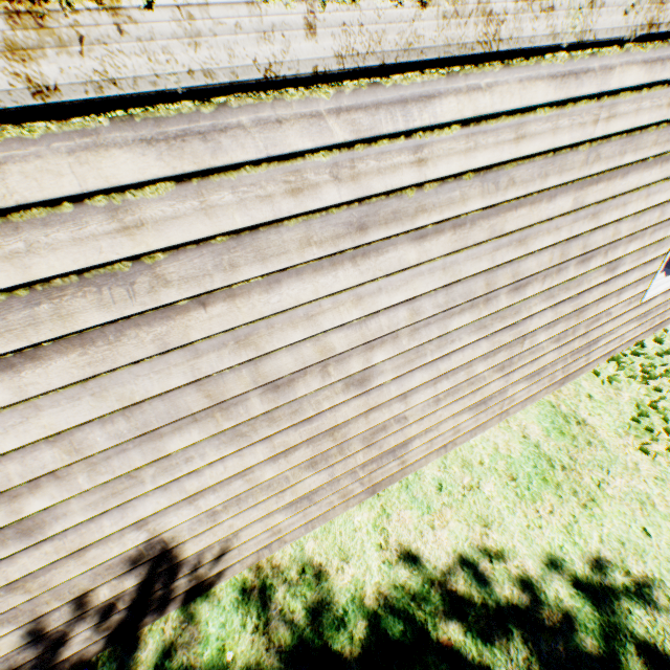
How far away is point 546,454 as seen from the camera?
147 inches

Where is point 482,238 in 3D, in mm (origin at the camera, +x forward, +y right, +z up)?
(2230, 979, 645)

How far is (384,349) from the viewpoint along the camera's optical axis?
7.78 feet

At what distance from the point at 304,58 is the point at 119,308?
4.07 feet

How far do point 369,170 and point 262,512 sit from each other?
263 centimetres

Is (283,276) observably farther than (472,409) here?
No

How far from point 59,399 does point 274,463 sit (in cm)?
142

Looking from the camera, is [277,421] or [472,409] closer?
[277,421]

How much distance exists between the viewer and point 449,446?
3783 mm

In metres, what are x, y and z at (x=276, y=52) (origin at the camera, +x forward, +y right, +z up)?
(1.22, -0.21, 1.03)

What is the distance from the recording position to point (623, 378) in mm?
4461

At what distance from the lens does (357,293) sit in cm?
199

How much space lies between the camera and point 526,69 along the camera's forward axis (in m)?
1.72

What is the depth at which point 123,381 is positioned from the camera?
161 centimetres

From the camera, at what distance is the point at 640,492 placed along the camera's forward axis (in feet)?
10.9

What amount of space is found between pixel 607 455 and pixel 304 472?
3.36m

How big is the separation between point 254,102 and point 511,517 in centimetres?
389

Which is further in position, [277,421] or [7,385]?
[277,421]

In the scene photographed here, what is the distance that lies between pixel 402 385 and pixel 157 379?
1780 mm

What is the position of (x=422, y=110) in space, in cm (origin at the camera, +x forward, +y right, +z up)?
(158, 41, 106)

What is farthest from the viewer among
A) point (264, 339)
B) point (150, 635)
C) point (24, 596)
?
point (150, 635)

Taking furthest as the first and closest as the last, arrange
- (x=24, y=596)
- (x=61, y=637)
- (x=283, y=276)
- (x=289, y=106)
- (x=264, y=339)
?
1. (x=61, y=637)
2. (x=24, y=596)
3. (x=264, y=339)
4. (x=283, y=276)
5. (x=289, y=106)

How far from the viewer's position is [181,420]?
1.89 m
